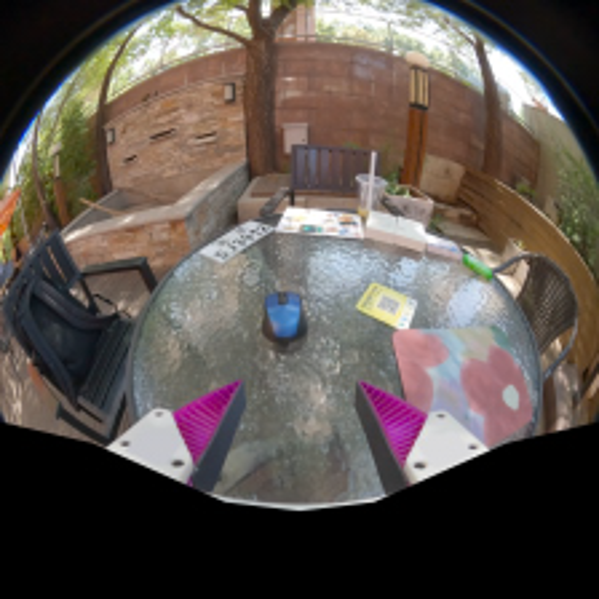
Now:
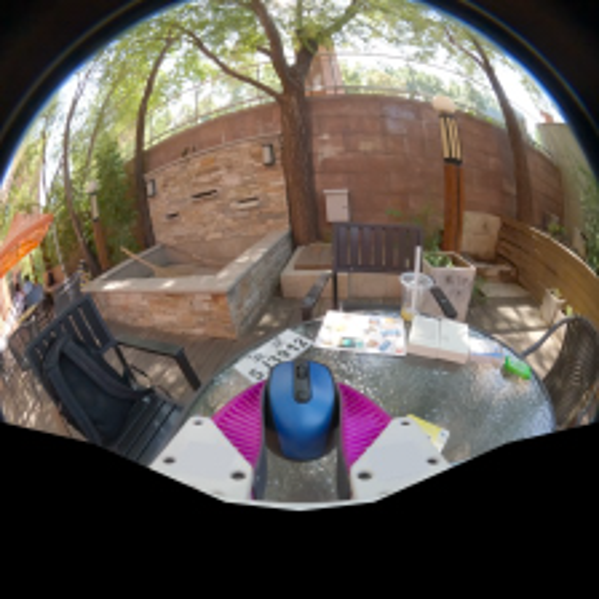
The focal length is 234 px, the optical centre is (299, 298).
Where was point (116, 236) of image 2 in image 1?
[75, 189]
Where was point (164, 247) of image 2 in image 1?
[121, 191]
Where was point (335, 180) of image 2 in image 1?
[295, 116]
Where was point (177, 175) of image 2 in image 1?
[137, 119]
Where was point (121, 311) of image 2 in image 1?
[82, 259]
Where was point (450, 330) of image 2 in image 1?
[407, 225]
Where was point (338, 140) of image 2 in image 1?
[302, 81]
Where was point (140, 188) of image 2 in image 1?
[100, 138]
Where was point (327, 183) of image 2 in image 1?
[287, 118]
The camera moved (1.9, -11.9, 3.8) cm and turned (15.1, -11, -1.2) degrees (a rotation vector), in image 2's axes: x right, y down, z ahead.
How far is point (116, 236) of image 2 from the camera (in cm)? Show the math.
In image 1: (75, 189)
Lens distortion: too large to triangulate
Depth by eye ≈ 309.5 cm
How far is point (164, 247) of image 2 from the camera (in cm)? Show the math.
In image 1: (121, 191)
Lens distortion: too large to triangulate
Depth by eye ≈ 371.7 cm
